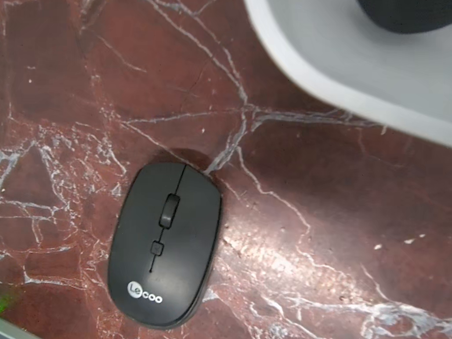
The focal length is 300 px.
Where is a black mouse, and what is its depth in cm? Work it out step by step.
Location: (169, 218)
Endpoints: (145, 325), (181, 164)
Size in the image = √((181 - 145)² + (325 - 164)²) = 165 px
Real size ≈ 8.7 cm
Depth = focal length × real size / size in the image = 300 × 8.7 / 165 = 15.8 cm
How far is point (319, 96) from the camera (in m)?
0.09
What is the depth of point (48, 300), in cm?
22.0
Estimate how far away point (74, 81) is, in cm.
17.7
